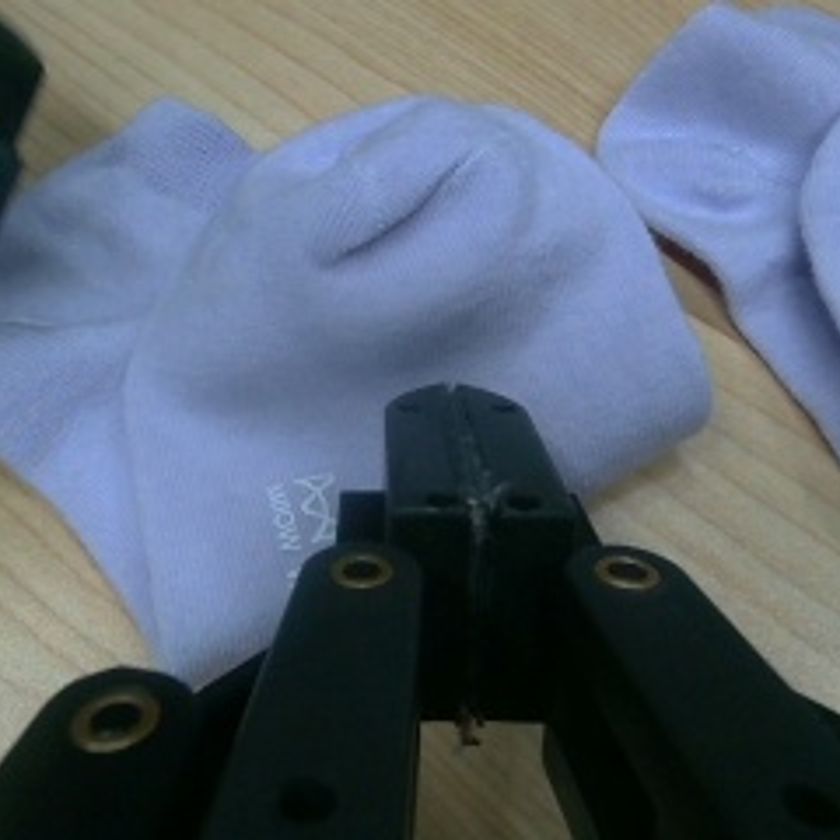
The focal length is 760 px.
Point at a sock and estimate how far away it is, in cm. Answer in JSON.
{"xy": [421, 253], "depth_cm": 10.7}
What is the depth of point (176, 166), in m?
0.139
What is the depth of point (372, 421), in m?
0.099
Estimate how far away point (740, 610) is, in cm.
10.6
